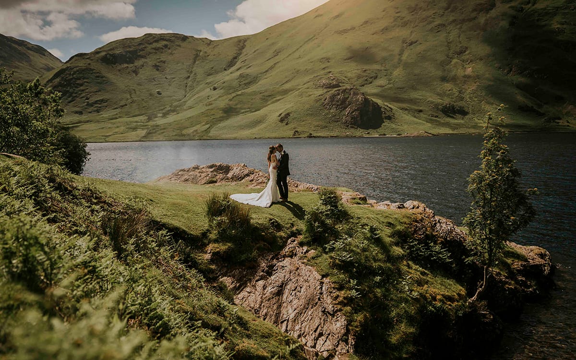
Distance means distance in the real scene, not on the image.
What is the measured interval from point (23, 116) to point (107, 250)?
79.1 feet

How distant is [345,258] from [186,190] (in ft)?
45.8

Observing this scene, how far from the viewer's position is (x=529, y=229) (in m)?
32.1

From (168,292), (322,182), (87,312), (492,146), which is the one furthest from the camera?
(322,182)

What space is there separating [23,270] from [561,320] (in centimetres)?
2622

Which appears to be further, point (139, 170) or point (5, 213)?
point (139, 170)

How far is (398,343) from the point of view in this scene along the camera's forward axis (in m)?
12.4

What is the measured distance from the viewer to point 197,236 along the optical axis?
13898mm

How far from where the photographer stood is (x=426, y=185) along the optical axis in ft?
180

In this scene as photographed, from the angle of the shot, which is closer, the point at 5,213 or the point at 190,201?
the point at 5,213

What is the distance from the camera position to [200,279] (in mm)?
11453

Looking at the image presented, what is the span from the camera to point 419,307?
13.8 metres

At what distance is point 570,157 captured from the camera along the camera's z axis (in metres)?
79.9

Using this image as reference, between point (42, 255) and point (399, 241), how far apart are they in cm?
1699

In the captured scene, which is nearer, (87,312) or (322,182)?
(87,312)

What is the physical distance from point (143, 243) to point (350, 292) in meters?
9.05

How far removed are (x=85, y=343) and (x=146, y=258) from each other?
25.2 ft

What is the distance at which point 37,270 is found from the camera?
3.66 meters

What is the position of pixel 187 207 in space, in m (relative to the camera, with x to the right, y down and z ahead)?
(-5.61, 1.54, 16.17)

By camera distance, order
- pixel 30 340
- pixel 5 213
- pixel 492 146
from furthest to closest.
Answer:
1. pixel 492 146
2. pixel 5 213
3. pixel 30 340

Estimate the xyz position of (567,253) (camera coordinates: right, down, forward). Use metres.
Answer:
(25.97, 6.85, 26.97)

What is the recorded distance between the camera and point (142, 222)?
39.4ft

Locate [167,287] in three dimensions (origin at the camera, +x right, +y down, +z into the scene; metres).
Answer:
(-3.38, 3.03, 8.14)
